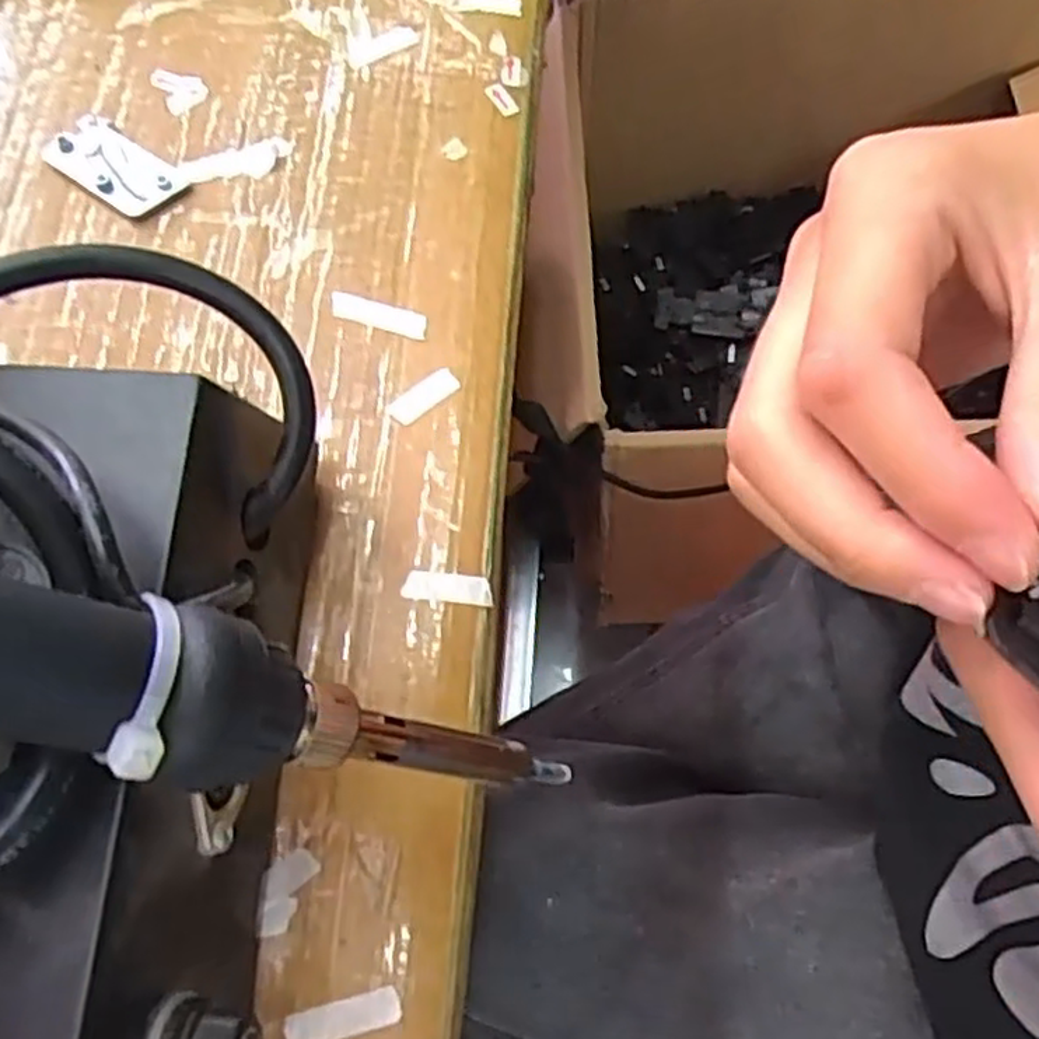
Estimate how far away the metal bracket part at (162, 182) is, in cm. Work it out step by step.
Endpoints: (45, 145), (272, 172)
Actual size ≈ 5.7 cm
Size in the image = √((272 - 45)² + (172 - 145)²) = 229 px
Focal length ≈ 920 px
Distance = focal length × actual size / size in the image = 920 × 5.7 / 229 = 22.9 cm
